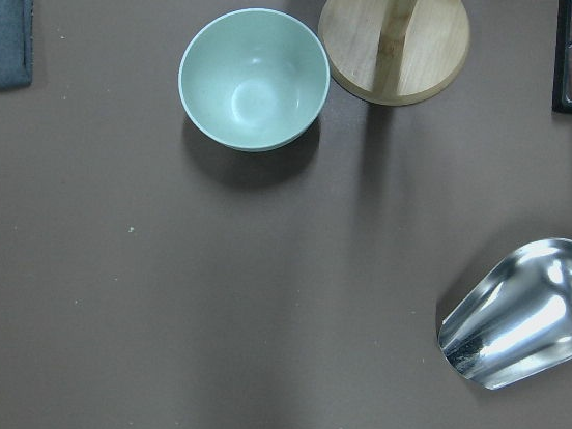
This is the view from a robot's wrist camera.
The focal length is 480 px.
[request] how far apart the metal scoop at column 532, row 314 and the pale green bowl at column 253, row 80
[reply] 13.1 in.
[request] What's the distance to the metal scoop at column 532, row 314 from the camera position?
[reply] 16.2 in.
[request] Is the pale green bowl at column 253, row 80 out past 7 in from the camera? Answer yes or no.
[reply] Yes.
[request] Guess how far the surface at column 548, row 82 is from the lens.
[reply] 18.4 in.
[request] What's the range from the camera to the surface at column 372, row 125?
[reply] 18.4 in.
